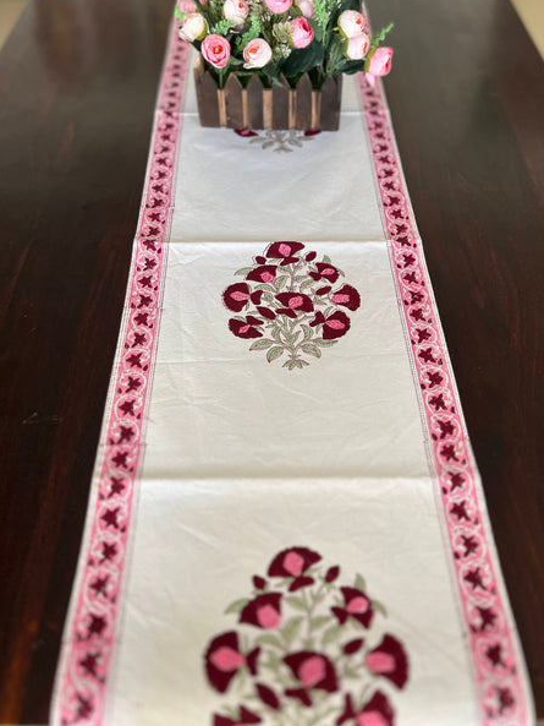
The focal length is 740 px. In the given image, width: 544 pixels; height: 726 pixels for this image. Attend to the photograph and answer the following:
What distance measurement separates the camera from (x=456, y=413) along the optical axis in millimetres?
970

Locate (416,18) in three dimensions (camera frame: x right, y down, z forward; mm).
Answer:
(344, -820, 1733)

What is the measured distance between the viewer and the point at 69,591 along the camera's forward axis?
2.70 ft

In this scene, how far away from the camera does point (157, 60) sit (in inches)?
64.1

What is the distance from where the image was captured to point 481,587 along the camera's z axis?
818mm

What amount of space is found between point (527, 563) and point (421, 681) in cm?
19

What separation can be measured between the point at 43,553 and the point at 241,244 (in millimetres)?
573

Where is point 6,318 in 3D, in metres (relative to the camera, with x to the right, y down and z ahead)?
(-0.40, -0.07, 1.11)

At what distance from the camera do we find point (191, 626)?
2.61 feet

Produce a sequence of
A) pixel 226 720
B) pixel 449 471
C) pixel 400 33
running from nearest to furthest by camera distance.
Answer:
pixel 226 720 → pixel 449 471 → pixel 400 33

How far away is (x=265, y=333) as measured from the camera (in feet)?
3.48

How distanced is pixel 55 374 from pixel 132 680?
0.44 meters

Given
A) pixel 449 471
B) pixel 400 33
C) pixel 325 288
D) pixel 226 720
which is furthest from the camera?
pixel 400 33

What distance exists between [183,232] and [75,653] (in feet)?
2.25

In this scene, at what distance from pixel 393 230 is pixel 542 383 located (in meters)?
0.37

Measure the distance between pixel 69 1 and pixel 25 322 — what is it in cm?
111

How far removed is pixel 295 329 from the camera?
1.07 metres

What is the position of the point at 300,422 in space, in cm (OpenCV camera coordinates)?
(4, 8, 96)

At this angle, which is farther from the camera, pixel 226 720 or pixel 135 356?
pixel 135 356

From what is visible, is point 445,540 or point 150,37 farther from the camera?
point 150,37

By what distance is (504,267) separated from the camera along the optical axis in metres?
1.17

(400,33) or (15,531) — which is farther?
(400,33)

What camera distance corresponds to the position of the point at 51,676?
77 centimetres
